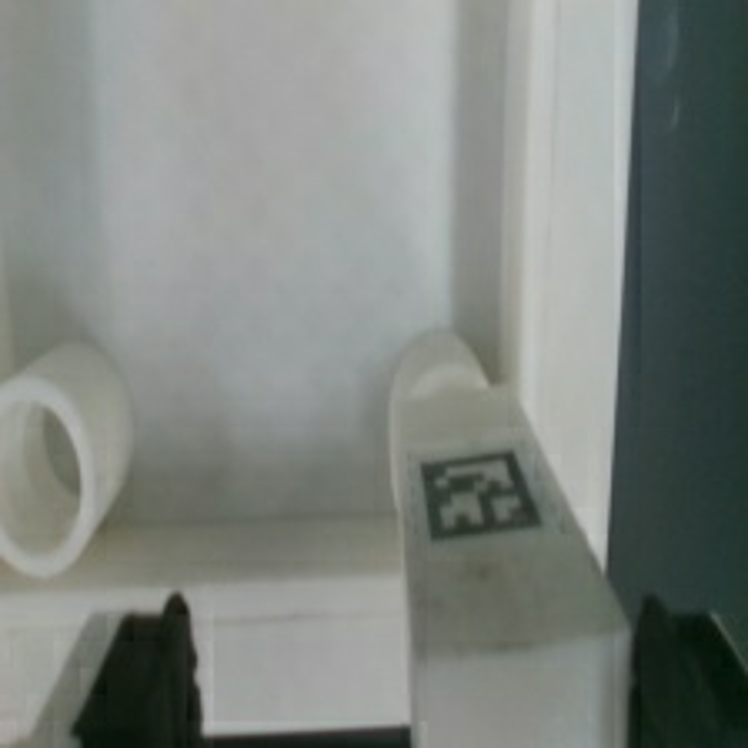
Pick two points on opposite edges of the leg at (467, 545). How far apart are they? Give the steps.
Real span ≈ 3.0 cm
Opposite edges: (401, 552), (578, 536)
Span in pixels = √((578 − 401)² + (552 − 536)²) = 178 px
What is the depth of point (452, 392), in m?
0.137
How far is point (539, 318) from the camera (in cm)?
14.3
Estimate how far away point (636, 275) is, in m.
0.170
